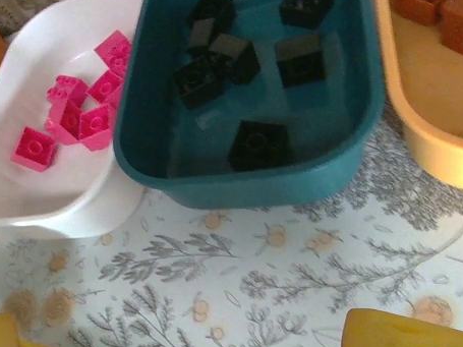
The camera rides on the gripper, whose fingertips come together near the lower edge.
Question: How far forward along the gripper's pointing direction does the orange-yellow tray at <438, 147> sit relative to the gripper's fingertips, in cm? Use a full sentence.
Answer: Ignoring sideways offset, the orange-yellow tray at <438, 147> is ahead of the fingertips along the approach axis by 10.4 cm.

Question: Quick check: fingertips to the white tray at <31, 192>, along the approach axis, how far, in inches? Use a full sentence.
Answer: The remaining forward travel before the fingers are even with the white tray at <31, 192> is 10.6 in.

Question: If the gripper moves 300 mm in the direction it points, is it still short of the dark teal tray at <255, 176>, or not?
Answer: Nope

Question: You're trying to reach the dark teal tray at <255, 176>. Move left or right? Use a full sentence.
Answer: The lateral correction needed for the dark teal tray at <255, 176> is to the right.

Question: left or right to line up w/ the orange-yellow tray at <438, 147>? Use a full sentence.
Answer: With the gripper as reference, the orange-yellow tray at <438, 147> sits to the right.

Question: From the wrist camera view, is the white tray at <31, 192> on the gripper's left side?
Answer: Yep

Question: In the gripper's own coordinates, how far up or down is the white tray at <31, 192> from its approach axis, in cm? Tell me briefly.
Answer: Shift 9.8 cm down.

